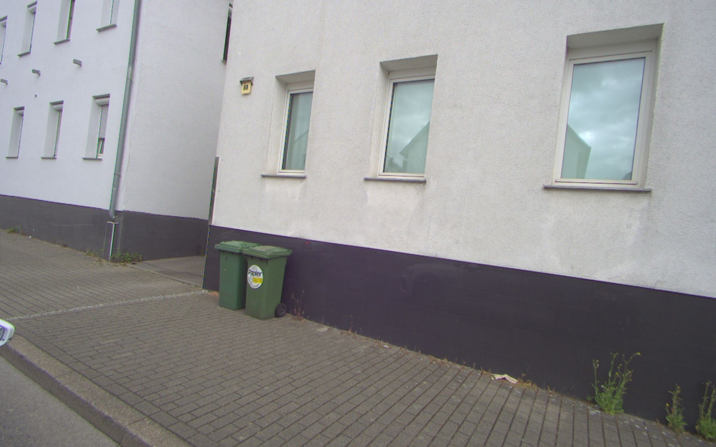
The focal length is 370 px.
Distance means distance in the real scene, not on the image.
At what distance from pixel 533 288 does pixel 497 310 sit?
42cm

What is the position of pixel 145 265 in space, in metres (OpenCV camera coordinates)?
(-4.55, 0.66, 7.81)

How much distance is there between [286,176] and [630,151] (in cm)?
427

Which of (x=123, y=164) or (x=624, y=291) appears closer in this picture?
(x=624, y=291)

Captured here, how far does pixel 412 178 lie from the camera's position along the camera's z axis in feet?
15.5

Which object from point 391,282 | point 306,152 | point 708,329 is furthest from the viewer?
point 306,152

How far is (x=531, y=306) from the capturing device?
12.2ft

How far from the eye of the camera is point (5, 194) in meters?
10.8

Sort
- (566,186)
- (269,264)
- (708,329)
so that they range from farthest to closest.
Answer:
(269,264), (566,186), (708,329)

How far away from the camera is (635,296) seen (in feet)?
10.9

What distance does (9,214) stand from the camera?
10561 mm

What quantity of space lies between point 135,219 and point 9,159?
6365mm

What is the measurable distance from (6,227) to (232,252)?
1025 centimetres

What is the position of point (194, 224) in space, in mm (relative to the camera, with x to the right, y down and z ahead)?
(-4144, -222, 9215)

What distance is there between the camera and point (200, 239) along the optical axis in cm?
941

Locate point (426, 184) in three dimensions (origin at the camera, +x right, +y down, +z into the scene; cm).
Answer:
(79, -56, 435)

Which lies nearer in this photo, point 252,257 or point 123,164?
point 252,257

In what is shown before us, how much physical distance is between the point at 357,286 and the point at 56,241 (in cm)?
863

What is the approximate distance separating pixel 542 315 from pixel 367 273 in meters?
2.00

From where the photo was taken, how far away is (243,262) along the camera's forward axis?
5169mm

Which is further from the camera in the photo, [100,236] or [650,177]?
[100,236]

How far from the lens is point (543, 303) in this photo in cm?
366

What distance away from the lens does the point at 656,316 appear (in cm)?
324
